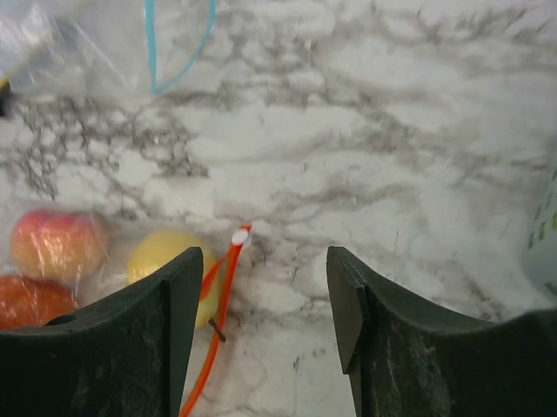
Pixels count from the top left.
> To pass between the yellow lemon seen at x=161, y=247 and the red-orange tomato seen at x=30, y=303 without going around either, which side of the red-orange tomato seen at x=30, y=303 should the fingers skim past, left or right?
right
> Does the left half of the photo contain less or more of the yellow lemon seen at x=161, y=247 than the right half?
more
